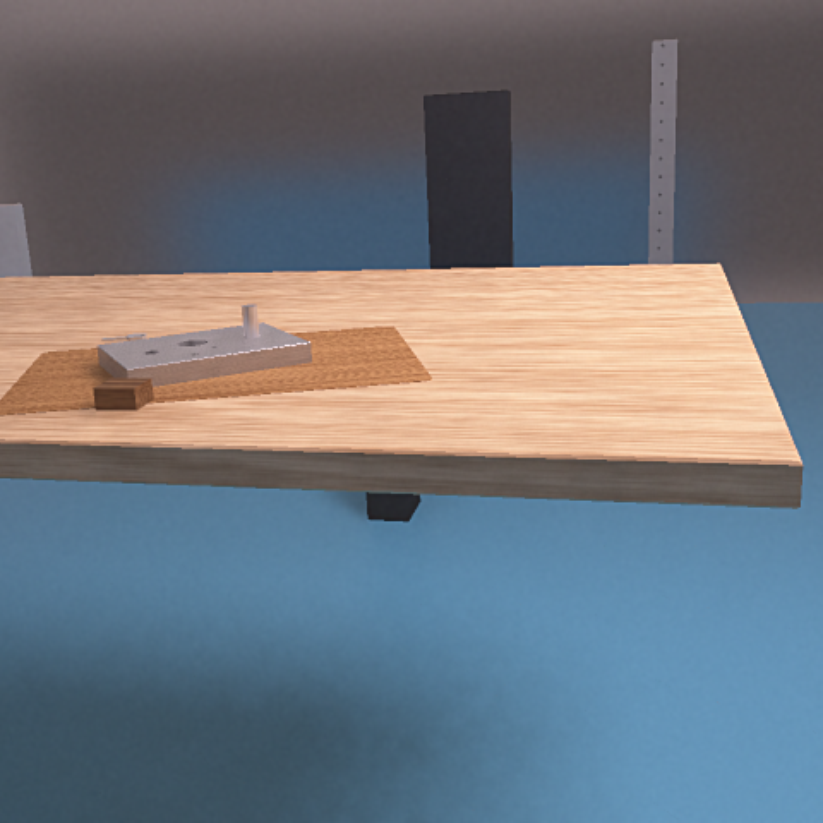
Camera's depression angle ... 16°
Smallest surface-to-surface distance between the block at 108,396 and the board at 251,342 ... 0.03 meters
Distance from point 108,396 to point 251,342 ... 0.17 meters
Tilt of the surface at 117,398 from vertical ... 1°
